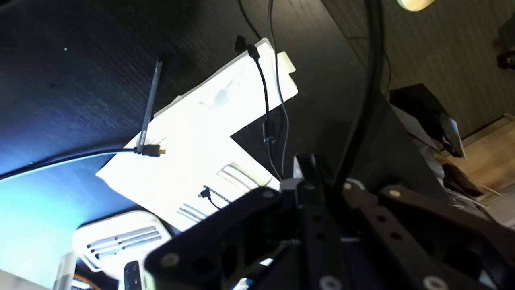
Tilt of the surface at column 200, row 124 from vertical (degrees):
89
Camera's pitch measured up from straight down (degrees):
33
